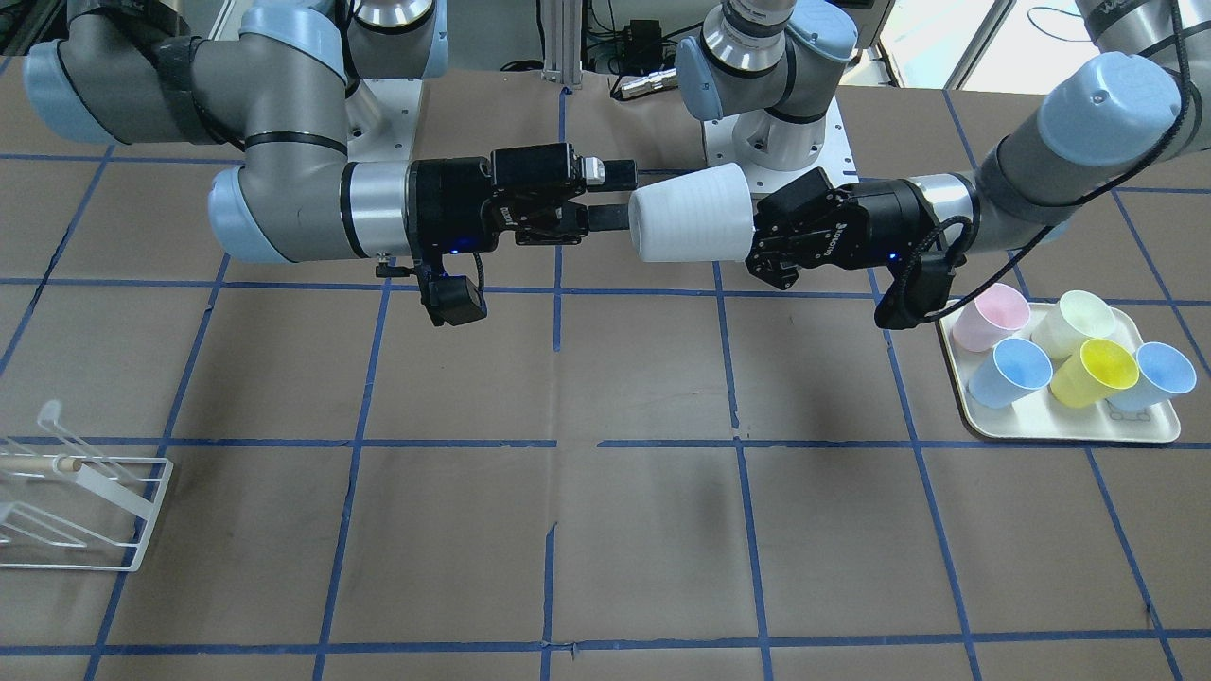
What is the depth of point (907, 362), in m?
0.940
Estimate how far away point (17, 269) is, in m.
0.944
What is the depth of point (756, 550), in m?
0.798
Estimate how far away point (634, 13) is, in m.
2.355
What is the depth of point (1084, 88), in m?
0.465
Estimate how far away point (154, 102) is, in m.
0.491
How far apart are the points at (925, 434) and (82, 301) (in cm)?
117.9
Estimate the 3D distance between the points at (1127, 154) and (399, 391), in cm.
79.4
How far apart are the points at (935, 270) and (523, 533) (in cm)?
53.7
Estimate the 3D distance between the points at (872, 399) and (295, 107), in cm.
76.7
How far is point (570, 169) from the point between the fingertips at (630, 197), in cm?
8.4
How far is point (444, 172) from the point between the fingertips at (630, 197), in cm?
14.7
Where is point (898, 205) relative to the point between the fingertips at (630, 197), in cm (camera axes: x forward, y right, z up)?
1.4, 22.3, -0.4
